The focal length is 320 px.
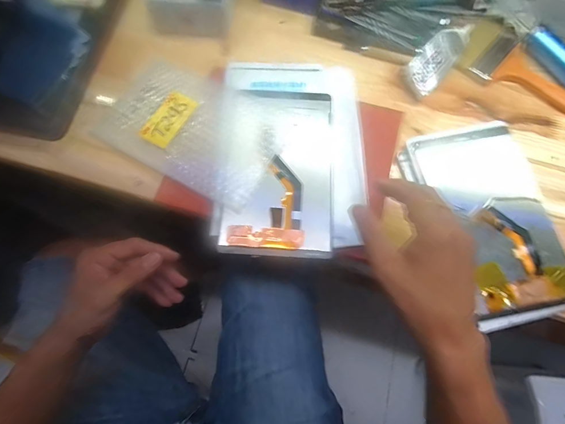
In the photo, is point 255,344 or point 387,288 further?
point 255,344

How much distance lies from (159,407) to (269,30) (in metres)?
0.54

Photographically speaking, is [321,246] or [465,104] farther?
[465,104]

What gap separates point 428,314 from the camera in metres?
0.24

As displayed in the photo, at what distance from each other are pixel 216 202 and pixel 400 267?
0.19 m

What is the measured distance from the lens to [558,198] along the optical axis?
1.226 feet

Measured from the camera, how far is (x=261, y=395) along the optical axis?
41.1cm

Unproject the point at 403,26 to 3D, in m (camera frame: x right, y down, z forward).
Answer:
(0.161, -0.249, 0.429)

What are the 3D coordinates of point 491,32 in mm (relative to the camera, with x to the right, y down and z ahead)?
(276, -238, 426)

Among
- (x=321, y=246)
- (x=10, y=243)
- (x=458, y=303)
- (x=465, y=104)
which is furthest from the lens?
(x=10, y=243)

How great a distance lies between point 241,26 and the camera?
1.411 ft

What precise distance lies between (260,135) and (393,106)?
17.7 cm

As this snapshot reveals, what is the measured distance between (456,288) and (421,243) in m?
0.04

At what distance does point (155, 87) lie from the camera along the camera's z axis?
381mm

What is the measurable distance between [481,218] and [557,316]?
12.3cm

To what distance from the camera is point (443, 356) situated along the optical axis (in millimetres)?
232

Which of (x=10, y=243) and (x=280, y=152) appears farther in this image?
(x=10, y=243)

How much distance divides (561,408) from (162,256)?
701mm

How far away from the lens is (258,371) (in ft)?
1.37

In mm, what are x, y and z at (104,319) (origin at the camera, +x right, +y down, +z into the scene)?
(-167, 100, 297)

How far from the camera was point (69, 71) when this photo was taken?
0.38 m

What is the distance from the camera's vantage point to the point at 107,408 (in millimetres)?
423

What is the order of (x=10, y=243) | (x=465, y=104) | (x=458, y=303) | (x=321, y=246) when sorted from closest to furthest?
(x=458, y=303) → (x=321, y=246) → (x=465, y=104) → (x=10, y=243)
